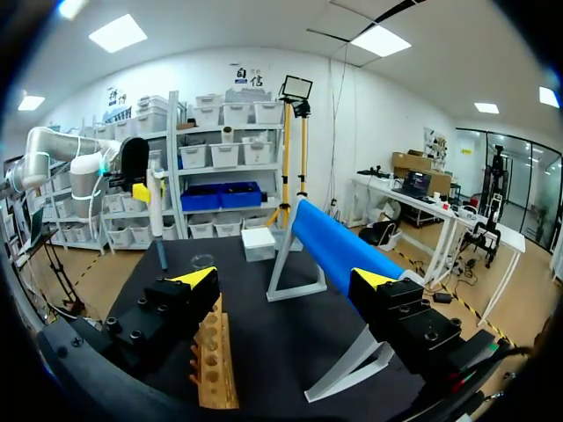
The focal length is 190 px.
Question: What's the distance from my viewpoint to the point at (402,156)?
Answer: Roughly 2.56 m from the viewpoint.

Question: What distance separates the point at (157,128) from the camera?
Answer: 1.53 m or so.

Question: What depth does the camera see the point at (332,174) at?
Answer: Approximately 2.65 m.

Question: If you measured straight from the point at (217,83) to the point at (374,83) with a ruler, what would you get?
Answer: It's about 2.50 m.

Question: What distance separates the point at (374,83) from the camera?
Answer: Somewhere near 2.40 m.

Question: Which is further off, the point at (325,182) or the point at (217,83)?
Answer: The point at (325,182) is farther.

Question: Depth of the point at (235,156) from the viewer?
Answer: It's roughly 1.68 m from the lens.

